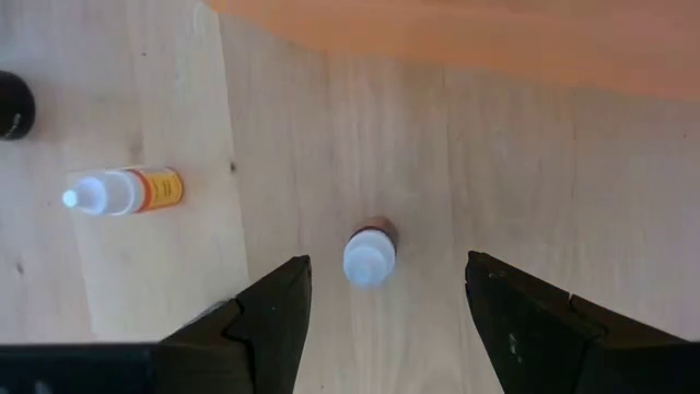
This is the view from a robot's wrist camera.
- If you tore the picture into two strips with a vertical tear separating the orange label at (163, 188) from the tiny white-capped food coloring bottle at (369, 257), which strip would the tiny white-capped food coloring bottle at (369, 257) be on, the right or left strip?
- Right.
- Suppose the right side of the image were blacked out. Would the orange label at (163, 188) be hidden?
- No.
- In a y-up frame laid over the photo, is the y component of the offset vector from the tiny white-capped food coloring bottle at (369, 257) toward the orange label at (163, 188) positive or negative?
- Positive.
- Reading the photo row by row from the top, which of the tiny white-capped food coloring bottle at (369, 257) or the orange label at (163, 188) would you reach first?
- The orange label.
